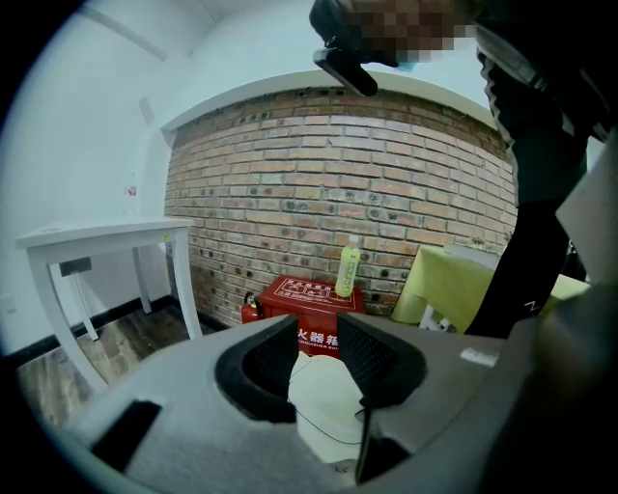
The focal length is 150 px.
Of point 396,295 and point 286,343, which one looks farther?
point 396,295

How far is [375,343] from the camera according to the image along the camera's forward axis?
0.064 metres

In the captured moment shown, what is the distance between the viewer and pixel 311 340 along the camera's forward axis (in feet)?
1.476

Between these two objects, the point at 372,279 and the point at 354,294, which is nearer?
the point at 354,294

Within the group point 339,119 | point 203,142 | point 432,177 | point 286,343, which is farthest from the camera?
point 203,142

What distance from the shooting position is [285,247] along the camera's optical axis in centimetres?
63.2

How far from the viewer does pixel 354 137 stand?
1.685ft

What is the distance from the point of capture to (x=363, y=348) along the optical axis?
0.237 ft

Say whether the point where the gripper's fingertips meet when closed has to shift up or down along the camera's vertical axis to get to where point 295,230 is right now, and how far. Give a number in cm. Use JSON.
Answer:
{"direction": "up", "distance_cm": 11.3}

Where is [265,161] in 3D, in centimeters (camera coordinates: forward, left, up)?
(60.2, 21.7, 38.2)

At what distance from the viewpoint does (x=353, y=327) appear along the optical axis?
8.2 cm

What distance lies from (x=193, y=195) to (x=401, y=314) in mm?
1250

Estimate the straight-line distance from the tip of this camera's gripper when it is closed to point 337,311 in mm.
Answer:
356

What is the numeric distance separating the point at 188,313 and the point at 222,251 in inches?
13.78

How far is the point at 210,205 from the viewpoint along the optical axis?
0.695 m

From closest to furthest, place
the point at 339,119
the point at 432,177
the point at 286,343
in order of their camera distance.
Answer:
the point at 286,343 < the point at 432,177 < the point at 339,119

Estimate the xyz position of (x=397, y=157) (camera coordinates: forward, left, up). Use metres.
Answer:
(0.491, -0.346, 0.352)

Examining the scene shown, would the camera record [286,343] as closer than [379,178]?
Yes

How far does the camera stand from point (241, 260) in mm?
690

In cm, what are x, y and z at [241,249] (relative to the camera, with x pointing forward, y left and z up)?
(68.2, 34.9, -2.6)

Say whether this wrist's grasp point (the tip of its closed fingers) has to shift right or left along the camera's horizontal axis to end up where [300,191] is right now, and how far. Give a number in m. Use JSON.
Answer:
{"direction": "left", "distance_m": 0.055}

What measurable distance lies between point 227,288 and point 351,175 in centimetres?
85.7

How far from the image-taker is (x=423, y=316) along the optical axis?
0.443m

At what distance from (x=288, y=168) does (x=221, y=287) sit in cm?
73.6

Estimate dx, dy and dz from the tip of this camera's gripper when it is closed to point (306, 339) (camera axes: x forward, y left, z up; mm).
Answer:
(343, 27, -278)

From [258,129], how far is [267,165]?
22.0cm

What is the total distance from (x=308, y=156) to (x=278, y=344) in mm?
651
